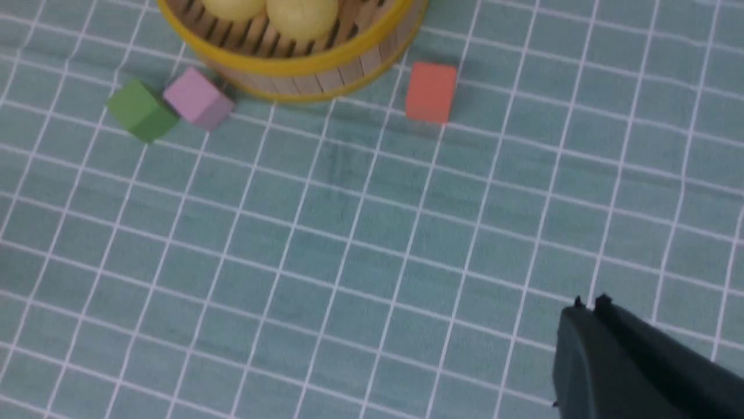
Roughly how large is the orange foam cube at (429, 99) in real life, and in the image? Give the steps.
Actual span ≈ 4.6 cm
Edges: (426, 121), (435, 64)
Span in pixels = √((435 − 426)² + (121 − 64)²) = 58 px
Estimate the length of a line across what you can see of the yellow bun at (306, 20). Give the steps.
Actual span ≈ 5.1 cm
Edges: (271, 20), (335, 20)
Span in pixels = 335 − 271 = 64 px
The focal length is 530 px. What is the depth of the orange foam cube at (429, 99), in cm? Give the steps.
Distance = focal length × actual span ÷ span in pixels = 530 × 4.6 ÷ 58 = 42.0 cm
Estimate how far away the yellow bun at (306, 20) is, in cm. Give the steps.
Distance = focal length × actual span ÷ span in pixels = 530 × 5.1 ÷ 64 = 42.2 cm
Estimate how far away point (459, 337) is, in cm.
41.5
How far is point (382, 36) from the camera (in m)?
0.408
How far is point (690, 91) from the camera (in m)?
0.429
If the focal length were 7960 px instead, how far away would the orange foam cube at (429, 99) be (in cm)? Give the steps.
Distance = focal length × actual span ÷ span in pixels = 7960 × 4.6 ÷ 58 = 631.3 cm
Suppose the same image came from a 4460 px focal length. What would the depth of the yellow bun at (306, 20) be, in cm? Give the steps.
Distance = focal length × actual span ÷ span in pixels = 4460 × 5.1 ÷ 64 = 355.4 cm
